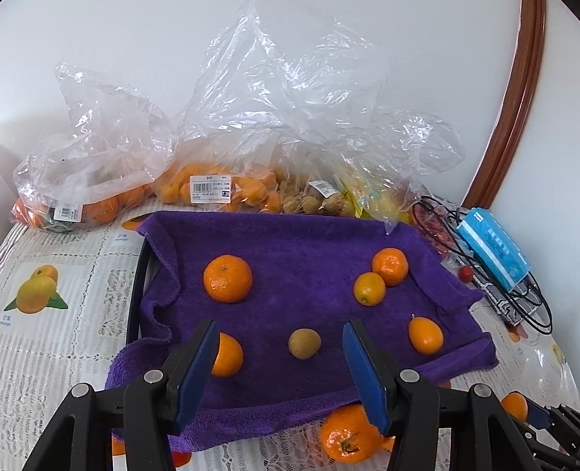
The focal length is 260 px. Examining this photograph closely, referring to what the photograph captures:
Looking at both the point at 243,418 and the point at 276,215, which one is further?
the point at 276,215

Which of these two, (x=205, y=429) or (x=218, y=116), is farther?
(x=218, y=116)

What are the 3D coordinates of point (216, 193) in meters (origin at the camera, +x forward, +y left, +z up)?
(0.331, 0.095, 0.055)

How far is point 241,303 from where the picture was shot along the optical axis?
22.8 cm

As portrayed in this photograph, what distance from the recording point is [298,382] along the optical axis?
179 mm

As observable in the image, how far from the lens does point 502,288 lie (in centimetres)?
32.6

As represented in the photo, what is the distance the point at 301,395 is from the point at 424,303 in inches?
7.60

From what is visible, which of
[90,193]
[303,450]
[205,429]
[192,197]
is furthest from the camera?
[192,197]

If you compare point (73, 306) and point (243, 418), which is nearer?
point (243, 418)

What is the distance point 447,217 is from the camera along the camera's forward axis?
45.2cm

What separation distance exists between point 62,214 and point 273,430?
0.984 feet

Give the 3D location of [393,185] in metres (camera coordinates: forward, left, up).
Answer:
(0.277, -0.115, 0.058)

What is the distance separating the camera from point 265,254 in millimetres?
290

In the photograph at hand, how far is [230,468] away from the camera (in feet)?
0.388

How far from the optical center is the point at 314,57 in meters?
0.279

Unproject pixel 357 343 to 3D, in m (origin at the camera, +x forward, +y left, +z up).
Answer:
(0.093, -0.026, -0.041)

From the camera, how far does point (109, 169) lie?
0.201m

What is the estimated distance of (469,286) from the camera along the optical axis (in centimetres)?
34.2

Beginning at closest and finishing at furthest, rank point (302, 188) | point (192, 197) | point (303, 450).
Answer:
point (303, 450) → point (192, 197) → point (302, 188)

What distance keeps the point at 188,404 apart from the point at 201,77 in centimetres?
25.9

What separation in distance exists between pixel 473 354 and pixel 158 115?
37.2 cm

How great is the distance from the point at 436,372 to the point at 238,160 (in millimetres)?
301

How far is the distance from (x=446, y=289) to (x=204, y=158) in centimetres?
32.8
